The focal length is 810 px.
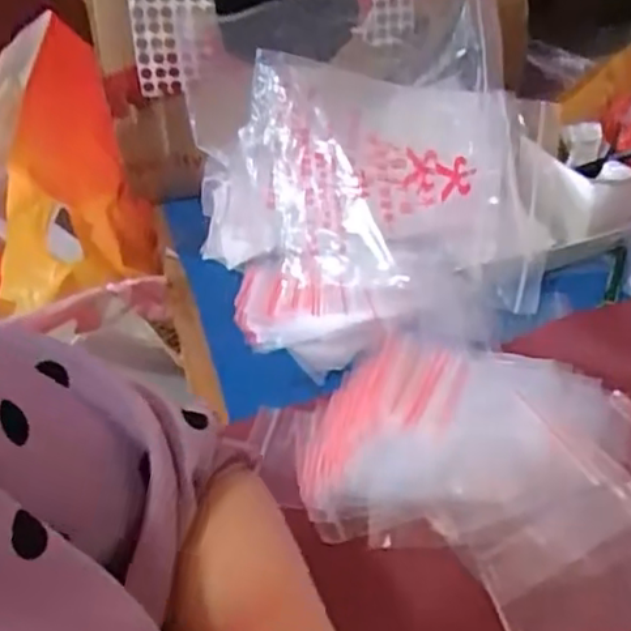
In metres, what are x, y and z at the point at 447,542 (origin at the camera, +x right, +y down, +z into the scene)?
(0.077, 0.133, 0.465)

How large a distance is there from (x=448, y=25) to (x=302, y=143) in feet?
0.580

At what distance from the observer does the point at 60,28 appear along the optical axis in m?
0.958

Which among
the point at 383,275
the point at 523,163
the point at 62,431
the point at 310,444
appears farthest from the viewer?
the point at 523,163

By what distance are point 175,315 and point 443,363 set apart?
0.243 m

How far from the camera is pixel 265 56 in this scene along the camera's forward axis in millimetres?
682

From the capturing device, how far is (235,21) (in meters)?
0.707

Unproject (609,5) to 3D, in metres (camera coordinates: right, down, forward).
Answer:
(0.392, -0.414, 1.047)

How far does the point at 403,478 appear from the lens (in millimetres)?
499

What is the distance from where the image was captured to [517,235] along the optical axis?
0.631m

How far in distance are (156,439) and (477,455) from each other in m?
0.238

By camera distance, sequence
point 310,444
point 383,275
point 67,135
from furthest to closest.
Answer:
point 67,135 → point 383,275 → point 310,444

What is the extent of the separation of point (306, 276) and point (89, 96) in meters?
0.473

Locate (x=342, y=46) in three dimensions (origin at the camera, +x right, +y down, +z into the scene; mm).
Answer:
(24, -234, 702)

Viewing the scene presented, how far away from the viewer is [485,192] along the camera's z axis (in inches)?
25.31

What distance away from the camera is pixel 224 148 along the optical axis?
0.721 m

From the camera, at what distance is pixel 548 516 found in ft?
1.554

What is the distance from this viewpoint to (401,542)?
18.52 inches

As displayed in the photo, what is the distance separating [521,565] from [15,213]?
0.569 metres

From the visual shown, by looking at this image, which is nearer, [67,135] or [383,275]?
[383,275]

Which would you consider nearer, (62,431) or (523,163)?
(62,431)

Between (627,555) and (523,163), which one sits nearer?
(627,555)

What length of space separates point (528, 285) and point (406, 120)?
0.182m
